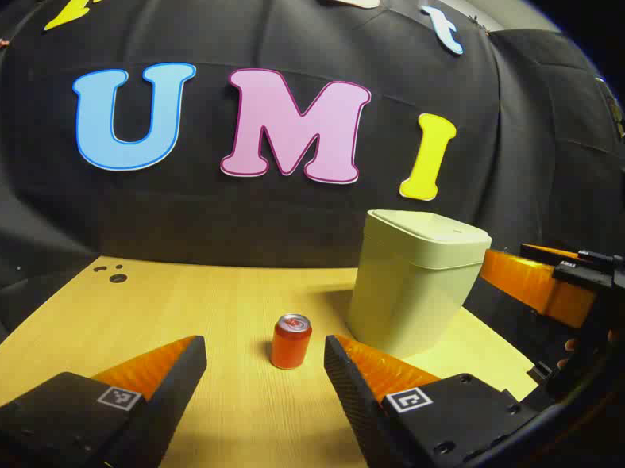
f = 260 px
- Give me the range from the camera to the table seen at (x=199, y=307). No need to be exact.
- 53 centimeters
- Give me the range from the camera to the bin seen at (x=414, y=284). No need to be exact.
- 36 centimeters
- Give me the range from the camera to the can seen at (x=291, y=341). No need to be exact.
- 37 centimeters
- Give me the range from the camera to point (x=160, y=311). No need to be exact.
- 48 centimeters
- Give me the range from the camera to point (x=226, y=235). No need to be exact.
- 69 centimeters
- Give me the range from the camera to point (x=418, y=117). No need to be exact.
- 63 centimeters
